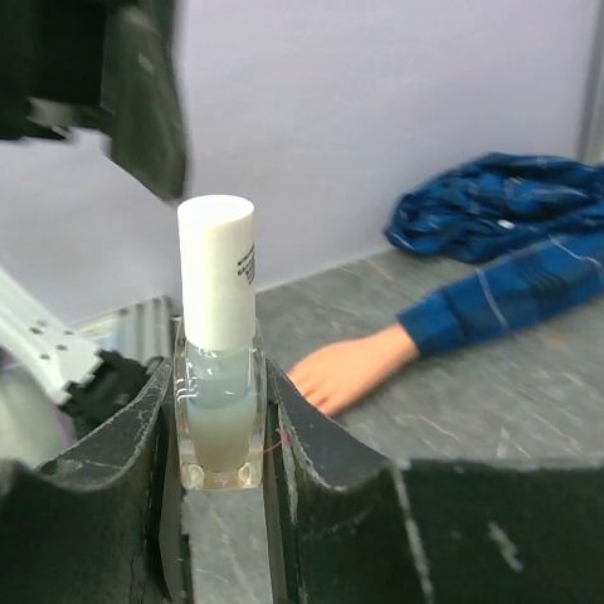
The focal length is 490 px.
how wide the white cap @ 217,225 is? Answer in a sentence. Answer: The estimated width of the white cap @ 217,225 is 1.5 centimetres.
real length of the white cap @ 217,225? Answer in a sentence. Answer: Along its longest axis, the white cap @ 217,225 measures 3.3 centimetres.
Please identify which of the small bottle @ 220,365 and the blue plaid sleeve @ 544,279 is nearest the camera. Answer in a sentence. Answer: When the small bottle @ 220,365 and the blue plaid sleeve @ 544,279 are compared by distance to the camera, the closer is the small bottle.
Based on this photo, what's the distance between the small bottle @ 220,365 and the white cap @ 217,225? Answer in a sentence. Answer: The distance of the small bottle @ 220,365 from the white cap @ 217,225 is about 3.3 centimetres.
